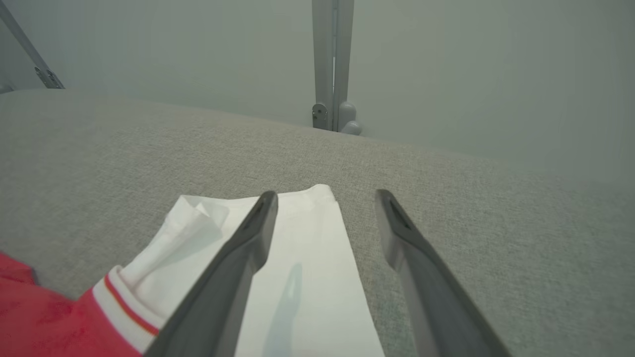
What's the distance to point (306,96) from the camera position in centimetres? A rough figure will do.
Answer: 50 centimetres
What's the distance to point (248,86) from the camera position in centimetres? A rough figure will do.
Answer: 52 centimetres
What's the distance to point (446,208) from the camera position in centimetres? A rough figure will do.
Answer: 18 centimetres
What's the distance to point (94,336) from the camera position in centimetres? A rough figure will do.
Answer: 11 centimetres
